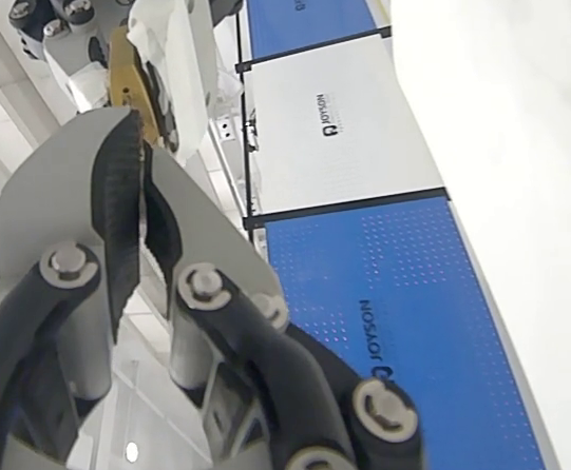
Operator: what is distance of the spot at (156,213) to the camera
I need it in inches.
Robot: 4.2 inches
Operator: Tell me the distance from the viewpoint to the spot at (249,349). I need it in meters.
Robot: 0.082 meters
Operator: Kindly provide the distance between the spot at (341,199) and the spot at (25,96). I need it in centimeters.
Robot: 344.1 centimeters
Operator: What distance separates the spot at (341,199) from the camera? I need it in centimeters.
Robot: 295.4 centimeters
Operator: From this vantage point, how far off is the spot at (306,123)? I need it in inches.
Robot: 131.4 inches
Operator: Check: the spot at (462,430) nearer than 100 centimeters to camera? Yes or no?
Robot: no
